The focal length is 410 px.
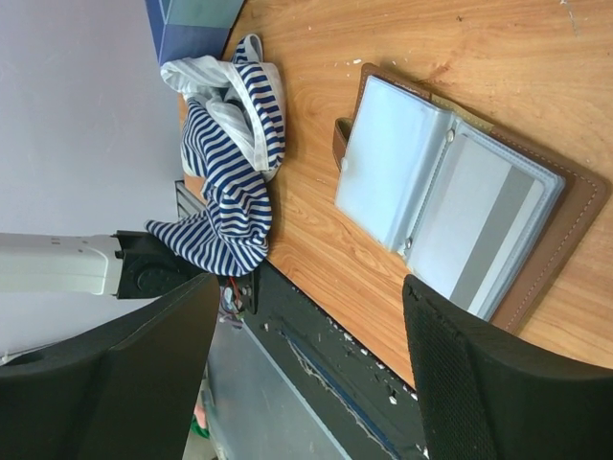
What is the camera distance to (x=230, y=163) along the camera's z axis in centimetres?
39.9

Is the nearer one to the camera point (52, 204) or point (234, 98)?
point (234, 98)

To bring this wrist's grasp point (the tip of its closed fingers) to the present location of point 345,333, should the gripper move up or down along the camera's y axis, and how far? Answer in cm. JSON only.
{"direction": "down", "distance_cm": 7.0}

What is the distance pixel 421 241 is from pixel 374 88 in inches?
3.78

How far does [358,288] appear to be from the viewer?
323mm

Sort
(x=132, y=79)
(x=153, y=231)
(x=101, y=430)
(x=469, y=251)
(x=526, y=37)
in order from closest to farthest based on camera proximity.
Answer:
(x=101, y=430) → (x=526, y=37) → (x=469, y=251) → (x=153, y=231) → (x=132, y=79)

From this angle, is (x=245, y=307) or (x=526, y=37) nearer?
(x=526, y=37)

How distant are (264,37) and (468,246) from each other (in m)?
0.296

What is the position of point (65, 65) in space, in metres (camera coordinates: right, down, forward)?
(-0.386, -0.264, 0.669)

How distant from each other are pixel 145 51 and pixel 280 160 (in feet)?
1.618

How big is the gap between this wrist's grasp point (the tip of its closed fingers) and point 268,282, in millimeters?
340

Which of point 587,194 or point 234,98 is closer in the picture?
point 587,194

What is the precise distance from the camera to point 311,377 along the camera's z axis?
1.366 feet

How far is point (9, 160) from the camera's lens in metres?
0.677

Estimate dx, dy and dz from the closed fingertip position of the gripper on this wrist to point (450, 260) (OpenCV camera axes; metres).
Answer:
(0.078, -0.002, 0.070)

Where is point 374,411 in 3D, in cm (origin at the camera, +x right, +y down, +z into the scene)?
(5.6, 14.8, 33.4)

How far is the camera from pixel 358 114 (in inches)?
10.30

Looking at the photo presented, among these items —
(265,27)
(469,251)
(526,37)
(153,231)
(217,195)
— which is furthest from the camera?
(153,231)

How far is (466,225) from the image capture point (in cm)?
20.6

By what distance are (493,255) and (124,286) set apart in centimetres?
42.5

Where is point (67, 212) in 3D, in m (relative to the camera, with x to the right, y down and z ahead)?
(-0.424, -0.032, 0.745)

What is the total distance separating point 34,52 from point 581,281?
30.56 inches

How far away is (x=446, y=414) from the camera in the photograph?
90 mm

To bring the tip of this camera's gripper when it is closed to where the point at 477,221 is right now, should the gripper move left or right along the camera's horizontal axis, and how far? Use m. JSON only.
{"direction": "right", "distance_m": 0.084}

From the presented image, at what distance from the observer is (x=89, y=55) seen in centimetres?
68.0

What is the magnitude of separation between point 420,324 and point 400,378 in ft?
0.666

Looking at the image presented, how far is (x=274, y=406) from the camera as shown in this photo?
53.1cm
